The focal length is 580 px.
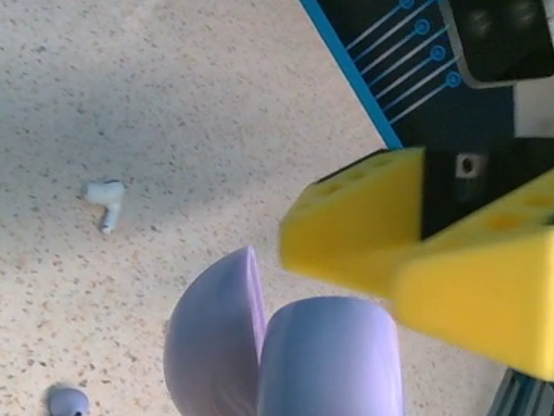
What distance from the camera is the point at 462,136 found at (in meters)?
0.70

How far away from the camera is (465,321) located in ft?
0.40

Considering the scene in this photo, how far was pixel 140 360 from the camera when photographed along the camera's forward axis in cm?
31.0

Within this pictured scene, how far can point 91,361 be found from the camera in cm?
29.1

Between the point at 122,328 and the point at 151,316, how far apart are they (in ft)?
0.07

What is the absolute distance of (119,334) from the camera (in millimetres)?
309

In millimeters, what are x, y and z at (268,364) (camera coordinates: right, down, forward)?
(-1, 21, 76)

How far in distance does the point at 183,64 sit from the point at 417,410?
0.34 meters

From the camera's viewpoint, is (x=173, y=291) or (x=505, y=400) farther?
(x=505, y=400)

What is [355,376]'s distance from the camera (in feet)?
0.23

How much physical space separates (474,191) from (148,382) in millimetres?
198

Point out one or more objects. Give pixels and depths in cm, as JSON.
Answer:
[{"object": "purple case", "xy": [326, 389], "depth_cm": 7.0}]

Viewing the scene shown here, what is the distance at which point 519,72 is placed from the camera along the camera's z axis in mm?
184

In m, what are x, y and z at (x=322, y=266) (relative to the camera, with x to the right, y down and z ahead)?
(0.015, 0.019, 0.186)

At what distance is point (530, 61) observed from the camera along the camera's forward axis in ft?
0.59

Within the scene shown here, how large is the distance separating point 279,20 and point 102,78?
0.948 ft

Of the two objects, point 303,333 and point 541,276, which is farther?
point 541,276

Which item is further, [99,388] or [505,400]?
[505,400]
